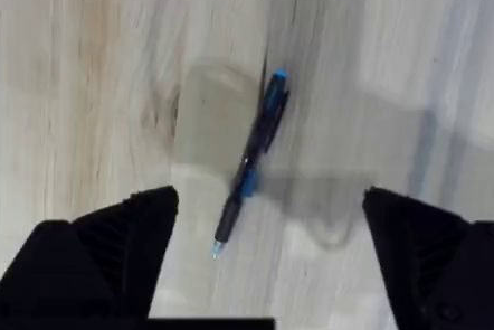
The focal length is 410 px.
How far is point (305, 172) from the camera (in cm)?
29.1
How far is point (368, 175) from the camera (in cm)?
28.7
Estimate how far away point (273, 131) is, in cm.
28.3
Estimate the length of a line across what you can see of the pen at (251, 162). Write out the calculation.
Physical span ≈ 14.3 cm
Opposite edges: (219, 253), (284, 72)
Span in pixels = √((284 − 219)² + (253 − 72)²) = 192 px
